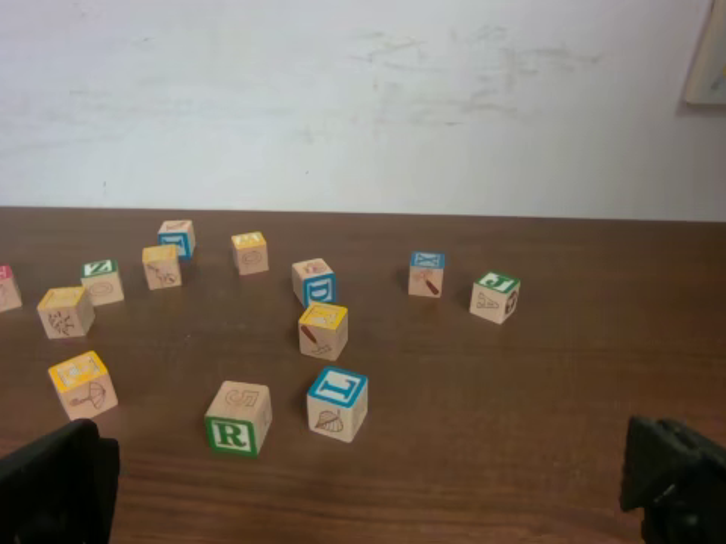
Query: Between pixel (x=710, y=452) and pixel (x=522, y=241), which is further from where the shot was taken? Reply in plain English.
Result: pixel (x=522, y=241)
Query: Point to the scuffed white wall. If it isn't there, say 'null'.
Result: (x=316, y=91)
